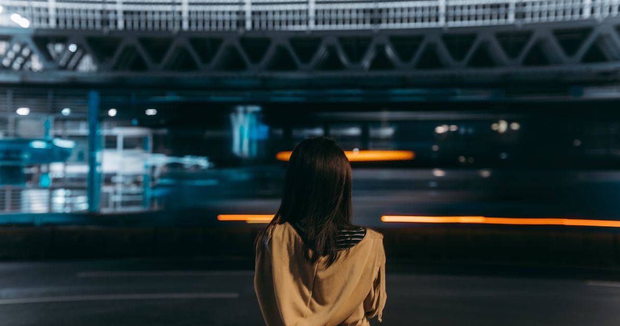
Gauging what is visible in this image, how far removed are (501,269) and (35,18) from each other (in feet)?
65.4

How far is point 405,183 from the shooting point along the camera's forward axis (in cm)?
1013

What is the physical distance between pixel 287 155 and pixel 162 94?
10.6 feet

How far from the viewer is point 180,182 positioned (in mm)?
10826

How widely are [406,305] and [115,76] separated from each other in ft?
55.3

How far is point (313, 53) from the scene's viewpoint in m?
23.2

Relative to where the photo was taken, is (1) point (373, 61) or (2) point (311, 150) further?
(1) point (373, 61)

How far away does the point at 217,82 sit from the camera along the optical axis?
19.2 metres

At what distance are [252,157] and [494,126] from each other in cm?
498

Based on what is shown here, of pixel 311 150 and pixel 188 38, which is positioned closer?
pixel 311 150

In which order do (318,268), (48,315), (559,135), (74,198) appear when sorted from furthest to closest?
(74,198), (559,135), (48,315), (318,268)

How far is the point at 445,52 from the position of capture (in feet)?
62.2

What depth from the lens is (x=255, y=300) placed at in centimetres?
664

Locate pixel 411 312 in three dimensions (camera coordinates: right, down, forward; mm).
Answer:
(1224, 1799, 6039)

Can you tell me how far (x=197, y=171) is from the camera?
35.2 feet

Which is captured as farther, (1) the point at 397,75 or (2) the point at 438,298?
(1) the point at 397,75

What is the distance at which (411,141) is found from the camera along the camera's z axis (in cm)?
1007

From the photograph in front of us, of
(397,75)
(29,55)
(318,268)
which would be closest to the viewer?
(318,268)

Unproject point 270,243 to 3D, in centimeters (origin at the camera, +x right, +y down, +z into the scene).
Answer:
(-12, 25, 156)

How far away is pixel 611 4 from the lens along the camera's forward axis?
18262 mm

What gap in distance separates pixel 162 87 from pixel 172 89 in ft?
1.59

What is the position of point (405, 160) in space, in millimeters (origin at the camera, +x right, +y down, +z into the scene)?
(1919, -47, 10089)

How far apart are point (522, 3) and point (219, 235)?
48.3ft
